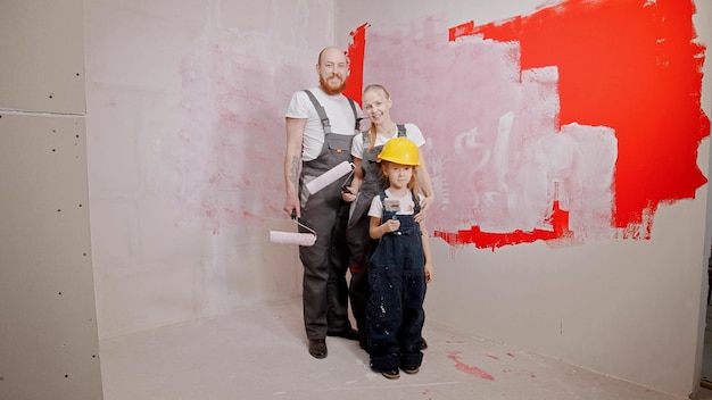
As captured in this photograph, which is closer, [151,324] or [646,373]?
[646,373]

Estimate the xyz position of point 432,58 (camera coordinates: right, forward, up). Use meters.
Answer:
(0.42, 2.65, 0.77)

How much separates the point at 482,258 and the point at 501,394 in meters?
0.74

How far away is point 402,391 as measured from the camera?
194 centimetres

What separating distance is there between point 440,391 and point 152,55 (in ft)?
6.95

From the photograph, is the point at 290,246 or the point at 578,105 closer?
the point at 578,105

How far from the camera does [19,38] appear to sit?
47.1 inches

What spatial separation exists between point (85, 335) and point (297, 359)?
1070 mm

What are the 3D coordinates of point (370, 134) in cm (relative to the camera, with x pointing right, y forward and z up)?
(6, 218, 29)

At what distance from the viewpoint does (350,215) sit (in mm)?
2227

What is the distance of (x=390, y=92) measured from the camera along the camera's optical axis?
2.88 metres

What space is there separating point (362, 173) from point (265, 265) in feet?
3.82

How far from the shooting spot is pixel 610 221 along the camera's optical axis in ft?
6.66

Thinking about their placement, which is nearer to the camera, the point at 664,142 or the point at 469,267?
the point at 664,142

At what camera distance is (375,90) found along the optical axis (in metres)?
2.11

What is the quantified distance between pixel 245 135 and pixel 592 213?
190cm

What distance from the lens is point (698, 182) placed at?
180 cm

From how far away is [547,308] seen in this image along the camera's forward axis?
7.34 feet

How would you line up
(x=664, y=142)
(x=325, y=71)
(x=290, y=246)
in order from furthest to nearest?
(x=290, y=246) → (x=325, y=71) → (x=664, y=142)

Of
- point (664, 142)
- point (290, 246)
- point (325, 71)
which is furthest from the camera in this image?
point (290, 246)

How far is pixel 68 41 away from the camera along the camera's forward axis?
1.26m

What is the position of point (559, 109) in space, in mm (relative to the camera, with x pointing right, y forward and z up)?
(894, 2156, 398)

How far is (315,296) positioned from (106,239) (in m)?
1.09
